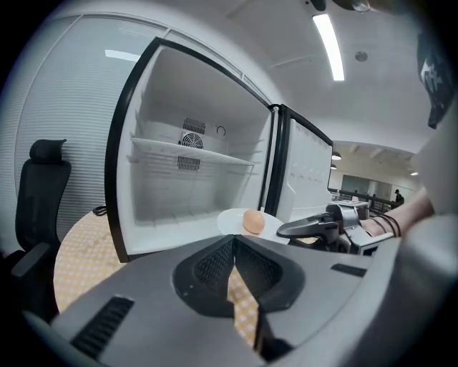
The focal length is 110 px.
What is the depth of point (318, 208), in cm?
41.1
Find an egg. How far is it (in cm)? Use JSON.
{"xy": [253, 219], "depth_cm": 20.5}
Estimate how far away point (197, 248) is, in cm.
7.7
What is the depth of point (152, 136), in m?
0.293
